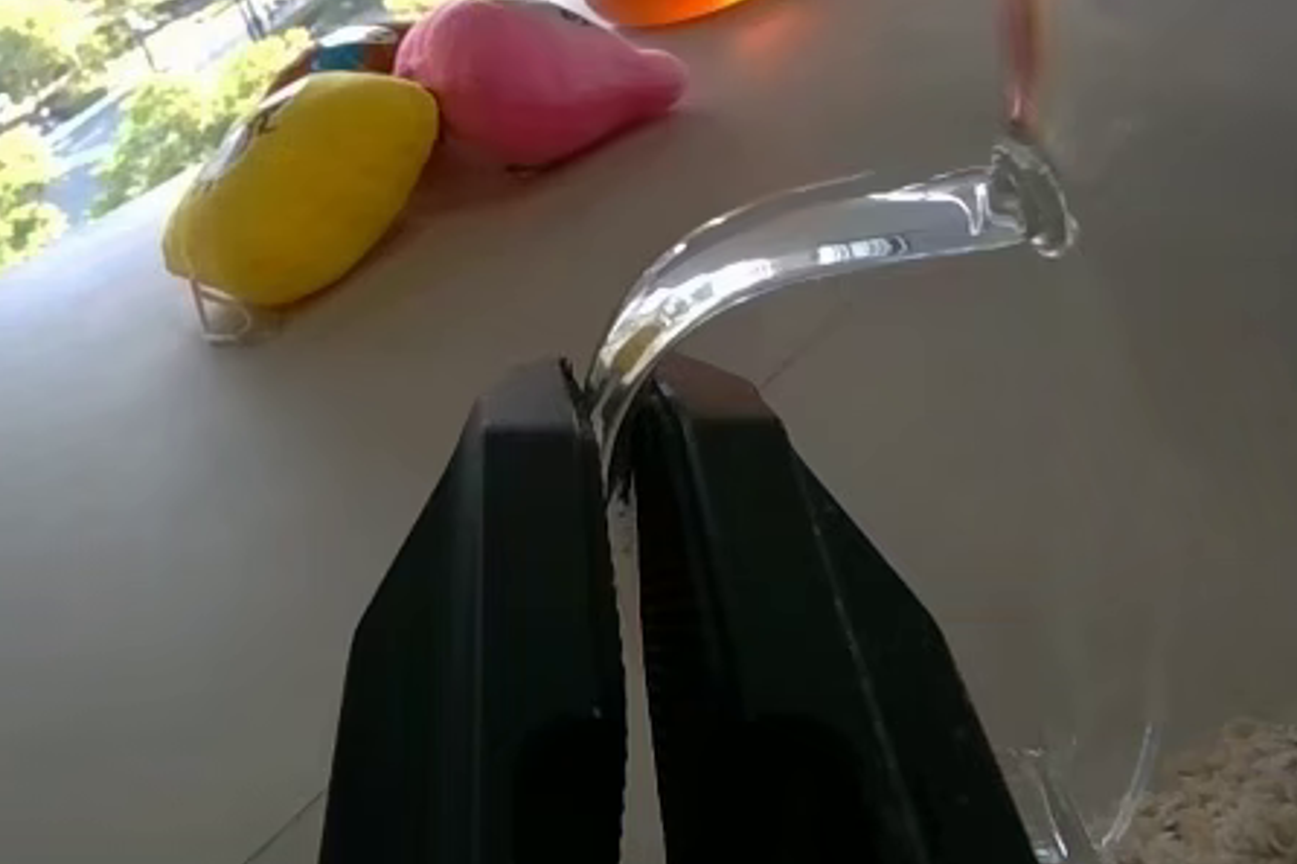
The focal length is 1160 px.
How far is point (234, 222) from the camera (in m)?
0.359
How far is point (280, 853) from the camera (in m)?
0.172
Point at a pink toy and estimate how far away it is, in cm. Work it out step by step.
Pixel: (527, 77)
Endpoints: (410, 32), (629, 126)
Apparent span = sqrt((629 - 410)^2 + (126 - 32)^2) = 238 px
Actual span: about 8.3 cm
Depth = focal length * actual span / apparent span = 1160 * 8.3 / 238 = 40.5 cm
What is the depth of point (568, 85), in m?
0.385
